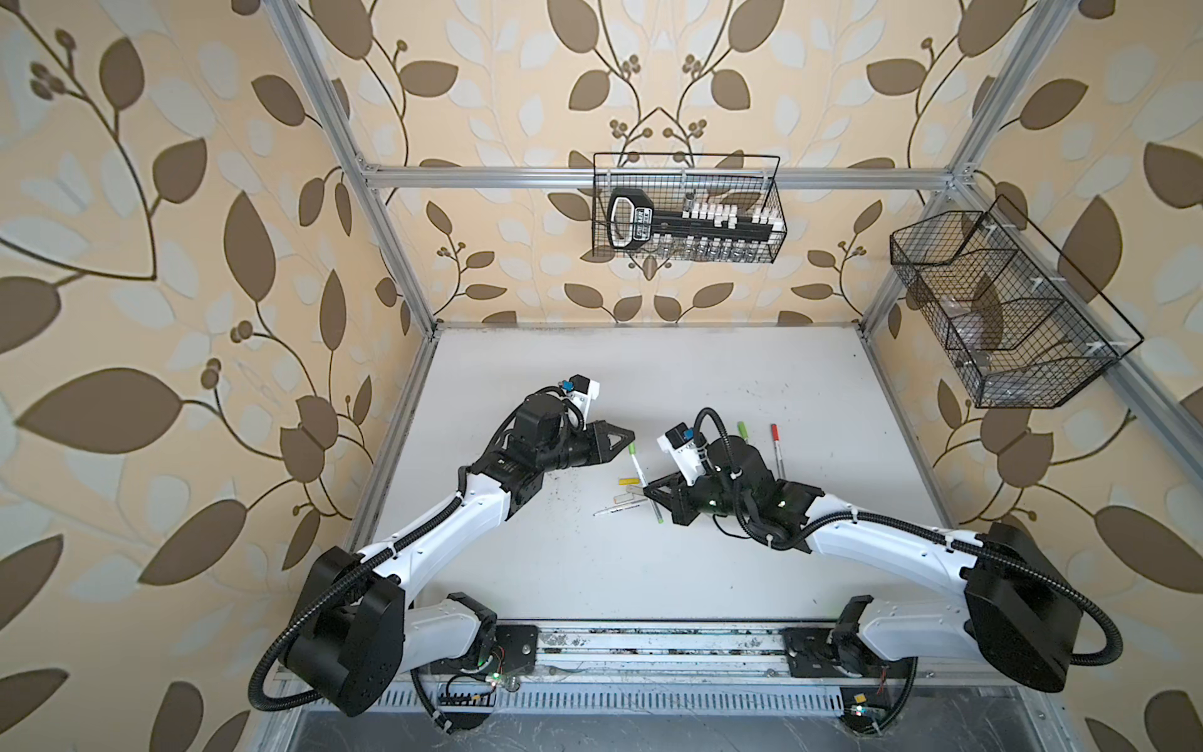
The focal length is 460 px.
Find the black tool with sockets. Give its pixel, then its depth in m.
(634, 219), 0.856 m
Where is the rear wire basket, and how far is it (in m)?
(648, 206), 0.838 m
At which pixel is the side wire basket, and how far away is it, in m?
(982, 294), 0.827 m
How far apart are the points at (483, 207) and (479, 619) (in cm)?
80.8
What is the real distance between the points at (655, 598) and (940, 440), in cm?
69.4
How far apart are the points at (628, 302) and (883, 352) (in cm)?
69.4
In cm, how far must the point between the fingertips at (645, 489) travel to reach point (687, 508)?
10.4
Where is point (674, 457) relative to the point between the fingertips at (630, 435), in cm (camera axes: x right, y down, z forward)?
6.7, 2.4, -7.9
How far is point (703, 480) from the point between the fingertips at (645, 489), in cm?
12.4
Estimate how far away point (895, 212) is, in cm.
101.5
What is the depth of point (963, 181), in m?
0.903
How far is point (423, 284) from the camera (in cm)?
119.8
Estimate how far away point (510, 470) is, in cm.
61.7
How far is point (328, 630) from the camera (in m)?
0.438
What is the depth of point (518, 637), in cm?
76.4
